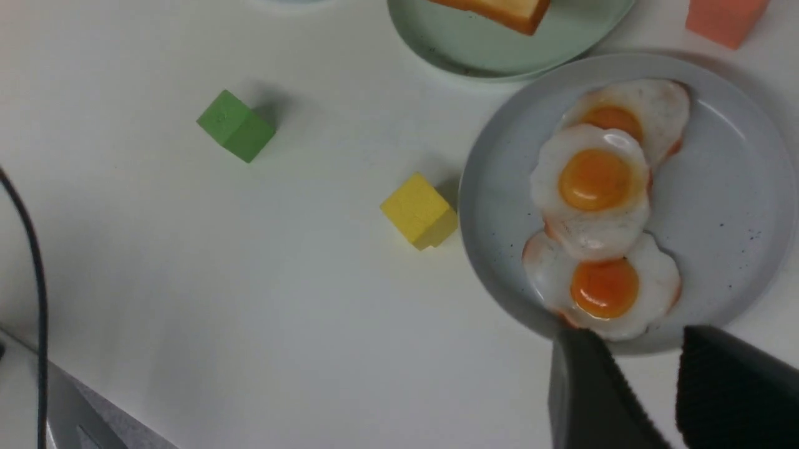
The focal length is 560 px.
Measure the width of the green cube from the image.
[A] 1.4 inches
[B] 0.9 inches
[C] 1.9 inches
Answer: [A]
Depth reading at the grey plate located at (x=722, y=222)?
[A] 6.9 inches
[B] 12.8 inches
Answer: [B]
